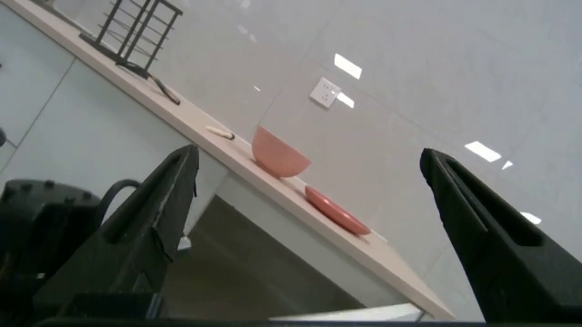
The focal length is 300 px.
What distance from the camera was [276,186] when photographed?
53.1cm

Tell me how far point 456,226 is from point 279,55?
1096 mm

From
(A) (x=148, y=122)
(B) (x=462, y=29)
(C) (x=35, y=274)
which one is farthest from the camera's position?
(B) (x=462, y=29)

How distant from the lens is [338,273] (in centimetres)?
49.1

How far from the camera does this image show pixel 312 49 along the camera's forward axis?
1093mm

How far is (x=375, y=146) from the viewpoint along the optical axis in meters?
1.04

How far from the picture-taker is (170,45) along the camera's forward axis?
1.19 meters

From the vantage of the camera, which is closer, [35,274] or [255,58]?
[35,274]

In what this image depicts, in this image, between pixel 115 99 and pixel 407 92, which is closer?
pixel 115 99

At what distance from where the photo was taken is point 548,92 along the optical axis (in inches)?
37.98

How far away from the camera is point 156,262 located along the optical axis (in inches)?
3.50

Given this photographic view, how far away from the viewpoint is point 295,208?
49.5 cm

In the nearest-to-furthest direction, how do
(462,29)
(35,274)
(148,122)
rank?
1. (35,274)
2. (148,122)
3. (462,29)

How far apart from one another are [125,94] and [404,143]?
33.44 inches

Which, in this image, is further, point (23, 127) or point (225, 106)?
point (225, 106)

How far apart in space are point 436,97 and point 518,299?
1077mm

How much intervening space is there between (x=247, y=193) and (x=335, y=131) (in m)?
0.62

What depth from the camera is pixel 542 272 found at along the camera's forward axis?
0.226 feet

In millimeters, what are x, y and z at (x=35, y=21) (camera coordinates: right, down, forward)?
(-502, -277, 600)

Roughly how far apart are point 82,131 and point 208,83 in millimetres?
631

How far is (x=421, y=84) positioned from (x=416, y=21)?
0.740 feet

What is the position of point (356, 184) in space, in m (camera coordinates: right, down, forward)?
(0.239, 0.085, 1.048)

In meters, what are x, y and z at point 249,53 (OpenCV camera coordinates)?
(-0.143, -0.406, 1.133)
